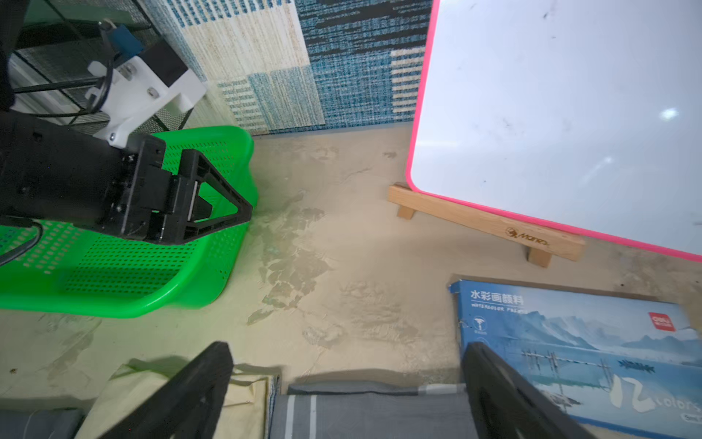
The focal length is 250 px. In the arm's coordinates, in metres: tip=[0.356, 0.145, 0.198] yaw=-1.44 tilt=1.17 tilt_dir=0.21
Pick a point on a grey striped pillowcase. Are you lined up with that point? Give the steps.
Grey striped pillowcase: pixel (372, 414)
Spot straight below the gripper: (381, 406)
Offset right in the image ≈ -0.008 m
Offset up in the image ≈ -0.006 m
Image right, in the arm's axes = (cos(yaw), sin(yaw)) = (cos(-1.44), sin(-1.44)) = (0.130, -0.991)
Image up, in the arm's axes = (-sin(yaw), cos(yaw)) = (0.991, 0.130)
Move = offset right · image right + offset up · image up = -0.008 · (0.130, -0.991) + (-0.006) · (0.991, 0.130) = (-0.007, 0.007) m
Goal = tip + move = (0.356, 0.145) + (-0.007, 0.007) = (0.349, 0.152) m
Distance to move = √((-0.007)² + 0.007²) = 0.010 m
Lined up (within 0.02 m)? 0.010 < 0.02, so yes
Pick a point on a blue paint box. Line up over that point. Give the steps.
Blue paint box: pixel (569, 342)
Spot straight below the gripper: (381, 406)
Offset right in the image ≈ 0.171 m
Offset up in the image ≈ 0.042 m
Image right, in the arm's axes = (cos(yaw), sin(yaw)) = (cos(-1.44), sin(-1.44)) = (0.130, -0.991)
Image up, in the arm's axes = (-sin(yaw), cos(yaw)) = (0.991, 0.130)
Move = offset right · image right + offset up · image up = 0.171 · (0.130, -0.991) + 0.042 · (0.991, 0.130) = (0.064, -0.164) m
Goal = tip + move = (0.356, 0.145) + (0.064, -0.164) = (0.420, -0.019) m
Distance to move = √(0.064² + (-0.164)²) = 0.176 m
Already lined up (within 0.02 m)? 0.176 ≥ 0.02, so no
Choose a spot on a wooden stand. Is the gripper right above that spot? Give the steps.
Wooden stand: pixel (486, 224)
Spot straight below the gripper: (381, 406)
Offset right in the image ≈ 0.125 m
Offset up in the image ≈ 0.141 m
Image right, in the arm's axes = (cos(yaw), sin(yaw)) = (cos(-1.44), sin(-1.44)) = (0.130, -0.991)
Image up, in the arm's axes = (-sin(yaw), cos(yaw)) = (0.991, 0.130)
Move = offset right · image right + offset up · image up = 0.125 · (0.130, -0.991) + 0.141 · (0.991, 0.130) = (0.156, -0.106) m
Goal = tip + move = (0.356, 0.145) + (0.156, -0.106) = (0.512, 0.039) m
Distance to move = √(0.156² + (-0.106)²) = 0.189 m
Lined up (within 0.02 m)? 0.189 ≥ 0.02, so no
